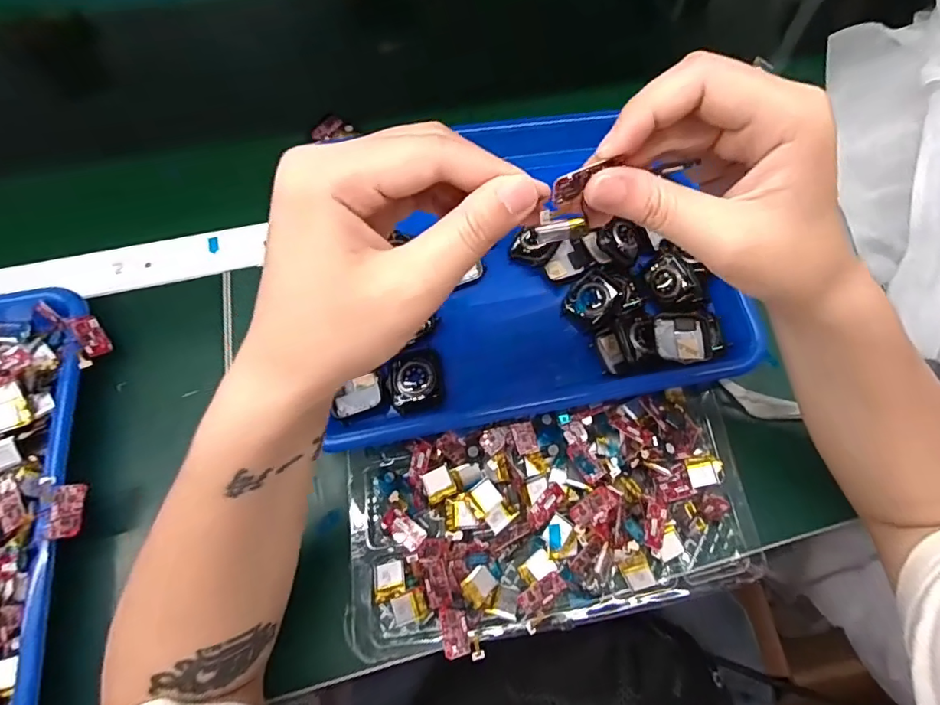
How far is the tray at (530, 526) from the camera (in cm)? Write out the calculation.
Edge pixels: (350, 566), (741, 484)
Real span ≈ 26.0 cm
Apparent span = sqrt((741 - 350)^2 + (566 - 484)^2) = 400 px
Focal length ≈ 510 px
Distance from the camera = focal length * real span / apparent span = 510 * 26.0 / 400 = 33.1 cm
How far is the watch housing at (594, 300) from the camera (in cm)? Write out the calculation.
Edge pixels: (569, 319), (610, 280)
Real span ≈ 4.2 cm
Apparent span = sqrt((610 - 569)^2 + (319 - 280)^2) = 57 px
Distance from the camera = focal length * real span / apparent span = 510 * 4.2 / 57 = 37.6 cm
